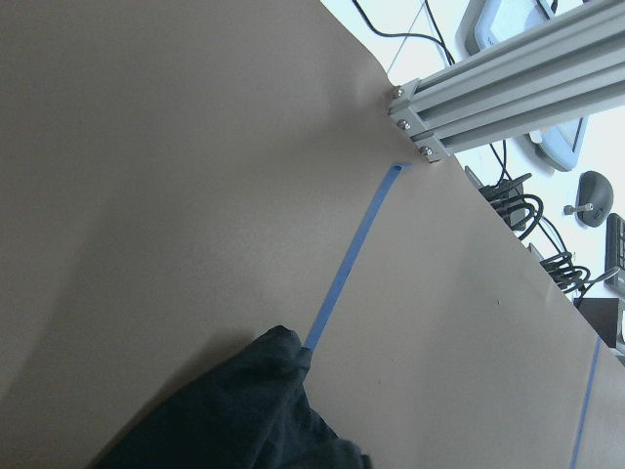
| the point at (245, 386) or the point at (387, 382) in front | point at (245, 386) |
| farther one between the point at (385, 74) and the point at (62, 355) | point at (385, 74) |
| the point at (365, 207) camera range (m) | 0.373 |
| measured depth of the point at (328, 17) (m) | 0.374 |
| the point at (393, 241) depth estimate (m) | 0.388 |
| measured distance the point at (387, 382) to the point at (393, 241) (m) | 0.116 |
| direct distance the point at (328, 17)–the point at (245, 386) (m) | 0.294 |
